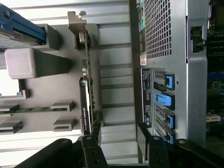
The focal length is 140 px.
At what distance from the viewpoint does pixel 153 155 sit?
0.08m

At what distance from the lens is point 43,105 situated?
0.28 m

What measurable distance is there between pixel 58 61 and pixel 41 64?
0.250 feet

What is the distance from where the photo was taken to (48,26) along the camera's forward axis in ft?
0.73

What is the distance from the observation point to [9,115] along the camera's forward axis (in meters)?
0.25

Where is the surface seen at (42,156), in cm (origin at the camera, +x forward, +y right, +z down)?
(8.0, -4.0, 4.2)

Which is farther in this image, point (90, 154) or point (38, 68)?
point (38, 68)

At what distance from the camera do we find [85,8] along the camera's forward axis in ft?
0.84

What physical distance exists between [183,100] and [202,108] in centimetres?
1.6

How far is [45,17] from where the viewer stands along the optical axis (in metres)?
0.26

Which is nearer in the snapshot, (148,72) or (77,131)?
(148,72)

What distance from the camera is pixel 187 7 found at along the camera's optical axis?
10.1 cm

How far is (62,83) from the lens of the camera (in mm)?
272

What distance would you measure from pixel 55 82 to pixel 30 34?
4.28 inches

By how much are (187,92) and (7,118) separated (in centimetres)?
32.7

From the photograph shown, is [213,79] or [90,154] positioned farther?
[213,79]

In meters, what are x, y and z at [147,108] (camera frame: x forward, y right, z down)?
(0.270, 0.070, 0.044)
